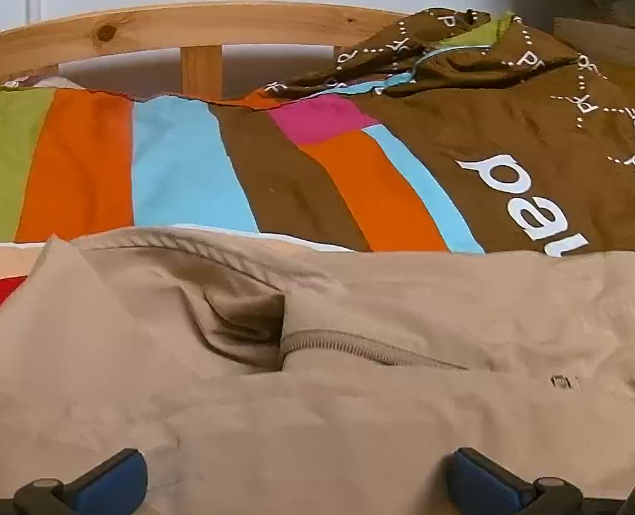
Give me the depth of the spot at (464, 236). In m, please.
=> 0.343 m
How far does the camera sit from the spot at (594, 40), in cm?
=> 58.9 cm
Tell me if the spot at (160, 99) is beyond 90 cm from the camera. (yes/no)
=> no
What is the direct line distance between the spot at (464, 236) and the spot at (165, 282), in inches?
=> 8.6 in
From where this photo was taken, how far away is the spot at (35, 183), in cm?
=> 32.4 cm
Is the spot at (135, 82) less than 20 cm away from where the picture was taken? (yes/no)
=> no
